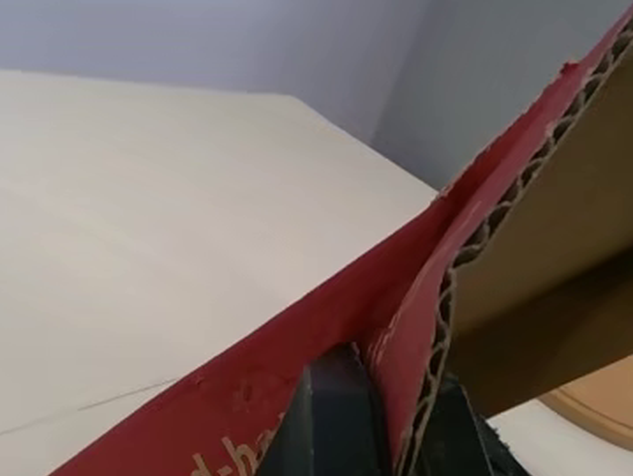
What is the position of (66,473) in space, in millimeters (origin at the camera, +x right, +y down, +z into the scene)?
(-53, 50, 142)

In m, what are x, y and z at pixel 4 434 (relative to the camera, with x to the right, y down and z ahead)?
(-0.121, 0.076, 0.259)

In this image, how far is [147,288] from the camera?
391mm

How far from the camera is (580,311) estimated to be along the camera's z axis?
0.686 ft

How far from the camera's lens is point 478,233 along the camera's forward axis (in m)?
0.07

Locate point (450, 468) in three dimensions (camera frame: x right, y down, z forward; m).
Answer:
(0.013, 0.022, 0.065)

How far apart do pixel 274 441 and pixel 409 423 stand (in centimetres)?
1.4

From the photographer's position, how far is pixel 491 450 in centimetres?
6.8

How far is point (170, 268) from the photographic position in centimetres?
41.8

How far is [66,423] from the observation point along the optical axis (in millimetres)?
277

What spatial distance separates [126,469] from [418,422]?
8.1 centimetres

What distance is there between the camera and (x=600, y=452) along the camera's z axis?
43.2 centimetres

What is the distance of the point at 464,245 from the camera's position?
74 mm

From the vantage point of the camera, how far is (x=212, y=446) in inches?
4.50
